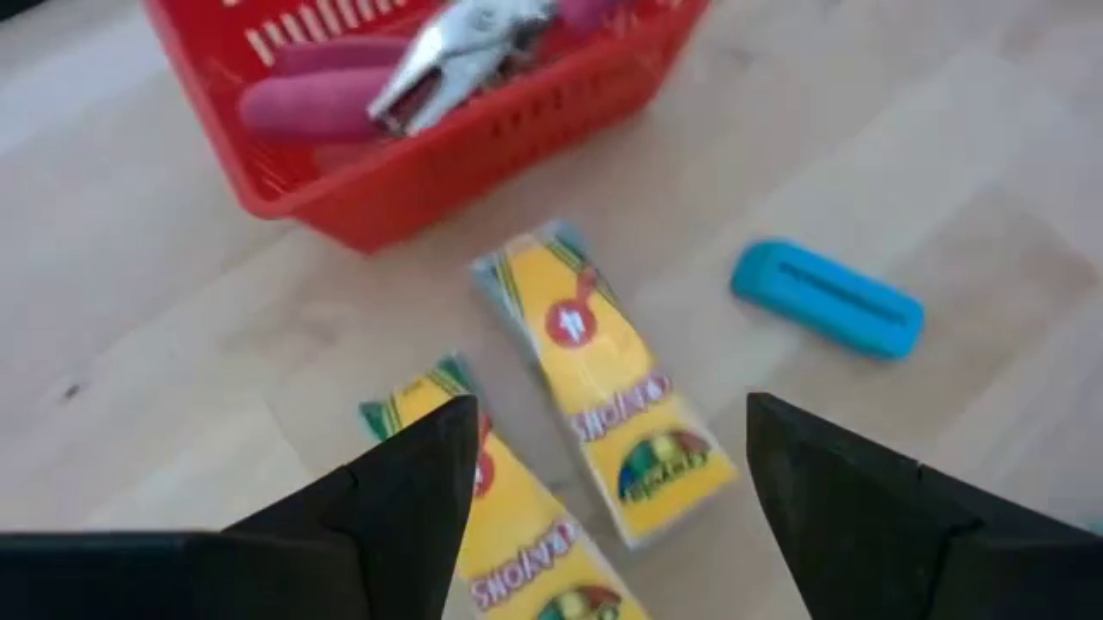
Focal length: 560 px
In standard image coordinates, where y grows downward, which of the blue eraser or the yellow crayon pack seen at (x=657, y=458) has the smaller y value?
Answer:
the blue eraser
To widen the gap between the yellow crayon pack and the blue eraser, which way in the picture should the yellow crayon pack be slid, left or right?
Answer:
left
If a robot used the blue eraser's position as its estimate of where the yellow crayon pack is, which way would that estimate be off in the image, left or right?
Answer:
right
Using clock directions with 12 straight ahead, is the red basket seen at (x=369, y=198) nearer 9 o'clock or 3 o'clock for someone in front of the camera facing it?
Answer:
3 o'clock
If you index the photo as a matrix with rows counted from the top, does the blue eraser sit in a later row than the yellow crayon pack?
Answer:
no
